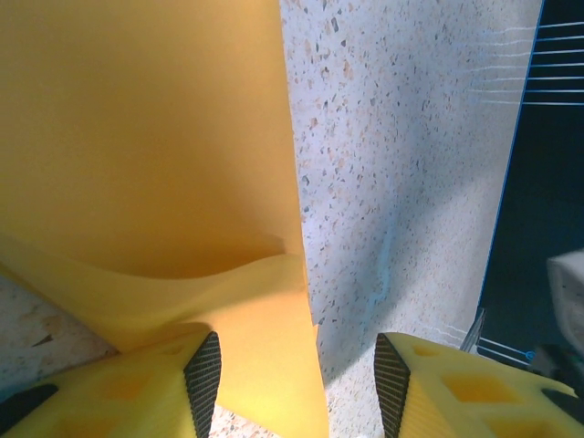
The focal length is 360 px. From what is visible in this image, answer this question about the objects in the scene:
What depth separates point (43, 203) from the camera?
0.061m

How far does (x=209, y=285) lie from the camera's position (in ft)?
0.300

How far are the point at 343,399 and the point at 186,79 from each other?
7.09 inches

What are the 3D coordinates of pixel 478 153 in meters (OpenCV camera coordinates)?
(0.179, -0.062, 0.339)

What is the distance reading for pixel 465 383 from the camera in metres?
0.069

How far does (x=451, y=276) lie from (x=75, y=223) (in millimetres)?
354

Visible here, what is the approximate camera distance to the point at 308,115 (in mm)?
116

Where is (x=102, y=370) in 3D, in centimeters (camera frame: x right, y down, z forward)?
(-3.7, 2.9, 6.8)

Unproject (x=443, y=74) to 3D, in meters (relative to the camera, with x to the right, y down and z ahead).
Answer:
(0.090, -0.086, 0.211)

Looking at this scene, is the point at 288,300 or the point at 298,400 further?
the point at 298,400

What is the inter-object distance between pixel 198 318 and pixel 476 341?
27.90 inches

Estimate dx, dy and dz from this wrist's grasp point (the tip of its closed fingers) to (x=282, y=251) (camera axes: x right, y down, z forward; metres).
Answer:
(-0.004, -0.024, 0.023)

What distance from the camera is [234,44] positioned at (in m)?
0.086

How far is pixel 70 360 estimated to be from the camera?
70 millimetres

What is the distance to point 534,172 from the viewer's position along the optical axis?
22.72 inches

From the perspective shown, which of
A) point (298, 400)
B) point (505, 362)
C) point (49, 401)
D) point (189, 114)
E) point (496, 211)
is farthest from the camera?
point (505, 362)

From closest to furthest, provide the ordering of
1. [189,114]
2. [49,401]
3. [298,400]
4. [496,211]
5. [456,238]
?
[49,401], [189,114], [298,400], [456,238], [496,211]

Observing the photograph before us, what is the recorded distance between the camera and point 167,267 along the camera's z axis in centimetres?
8.2

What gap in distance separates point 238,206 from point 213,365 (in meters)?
0.041

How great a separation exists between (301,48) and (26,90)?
74mm

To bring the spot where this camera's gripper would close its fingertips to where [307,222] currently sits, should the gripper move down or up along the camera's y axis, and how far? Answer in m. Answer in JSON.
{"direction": "up", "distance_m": 0.033}

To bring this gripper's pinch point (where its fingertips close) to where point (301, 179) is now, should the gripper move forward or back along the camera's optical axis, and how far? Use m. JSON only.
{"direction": "forward", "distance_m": 0.027}

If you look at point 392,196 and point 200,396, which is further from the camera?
point 392,196

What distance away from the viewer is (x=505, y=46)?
33.9cm

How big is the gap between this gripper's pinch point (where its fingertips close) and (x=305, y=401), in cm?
7.1
